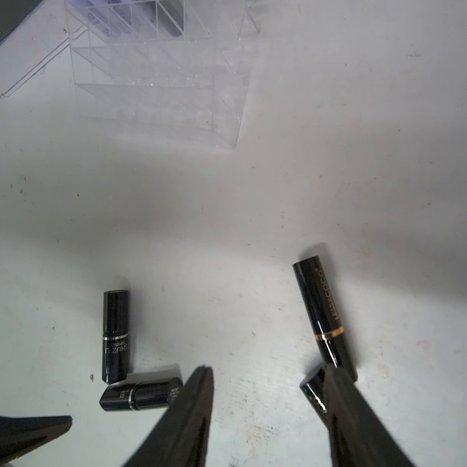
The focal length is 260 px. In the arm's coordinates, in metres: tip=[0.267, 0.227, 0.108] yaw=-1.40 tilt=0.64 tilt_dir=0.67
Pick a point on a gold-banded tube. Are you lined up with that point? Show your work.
Gold-banded tube: at (324, 315)
Spot straight below the gripper: (309, 323)
Offset right in the image ≈ 0.011 m
Offset up in the image ≈ 0.006 m
Image right, in the arm's axes = (cos(yaw), sin(yaw)) = (cos(-1.40), sin(-1.40)) = (0.170, -0.985)
Image up, in the arm's axes = (-sin(yaw), cos(yaw)) = (0.985, 0.170)
Move = offset right × image right + offset up × image up = 0.011 × (0.170, -0.985) + 0.006 × (0.985, 0.170) = (0.008, -0.010) m
Goal = tip + move = (0.267, 0.227) + (0.008, -0.010) = (0.275, 0.217) m
Distance to move = √(0.008² + (-0.010)²) = 0.013 m
Lined up (within 0.02 m)? 0.013 < 0.02, so yes
